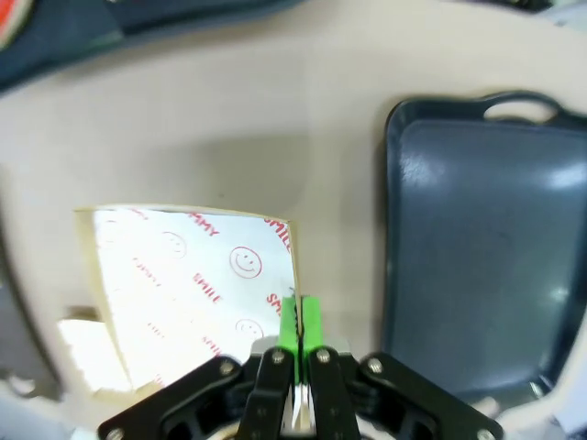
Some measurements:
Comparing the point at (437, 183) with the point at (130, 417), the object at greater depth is the point at (437, 183).
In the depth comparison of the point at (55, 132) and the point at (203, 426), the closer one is the point at (203, 426).
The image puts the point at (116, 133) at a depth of 285 mm.
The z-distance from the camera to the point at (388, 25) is 236 mm.
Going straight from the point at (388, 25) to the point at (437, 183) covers 148 mm.
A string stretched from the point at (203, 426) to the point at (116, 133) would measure 291 mm.
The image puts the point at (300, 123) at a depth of 272 mm.
